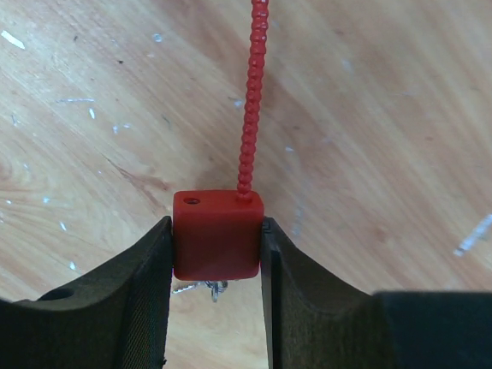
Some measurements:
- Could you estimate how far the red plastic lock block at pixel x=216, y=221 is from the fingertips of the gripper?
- 0.8 in.
